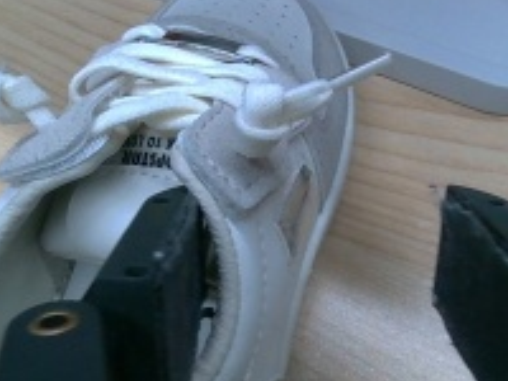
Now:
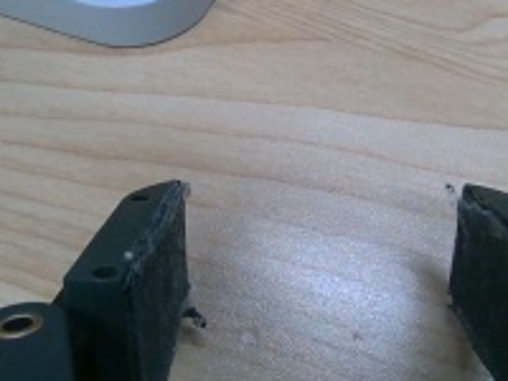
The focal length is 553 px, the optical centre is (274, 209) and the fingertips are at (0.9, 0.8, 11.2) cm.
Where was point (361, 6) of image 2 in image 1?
out of view
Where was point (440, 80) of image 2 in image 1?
out of view
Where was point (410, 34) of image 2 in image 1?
out of view
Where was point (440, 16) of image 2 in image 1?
out of view
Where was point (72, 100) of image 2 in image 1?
[469, 154]
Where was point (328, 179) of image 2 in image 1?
out of view
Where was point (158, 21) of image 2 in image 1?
out of view
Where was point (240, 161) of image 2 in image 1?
out of view
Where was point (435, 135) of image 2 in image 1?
out of view
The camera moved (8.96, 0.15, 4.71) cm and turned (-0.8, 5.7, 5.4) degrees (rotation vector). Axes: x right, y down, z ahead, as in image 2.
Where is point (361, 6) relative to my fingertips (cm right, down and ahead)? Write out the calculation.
Same point in image 1: out of view, so can't triangulate
Estimated depth ≈ 14.7 cm
Right of the camera = (x - centre x) · depth / focal length = (361 - 274) · 14.7 / 553 = 2.3 cm
Down from the camera = (y - centre y) · depth / focal length = (6 - 209) · 14.7 / 553 = -5.4 cm
From the fingertips = (right, down, depth) - fingertips = (2.3, -5.4, 14.7) - (0.9, 0.8, 11.2) = (1.4, -6.2, 3.5) cm
Between the fingers? no
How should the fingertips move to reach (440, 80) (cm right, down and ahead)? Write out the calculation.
Same point in image 1: out of view, so can't triangulate
Estimated depth ≈ 13.4 cm
Right of the camera = (x - centre x) · depth / focal length = (440 - 274) · 13.4 / 553 = 4.0 cm
Down from the camera = (y - centre y) · depth / focal length = (80 - 209) · 13.4 / 553 = -3.1 cm
From the fingertips = (right, down, depth) - fingertips = (4.0, -3.1, 13.4) - (0.9, 0.8, 11.2) = (3.1, -3.9, 2.2) cm
Between the fingers? no
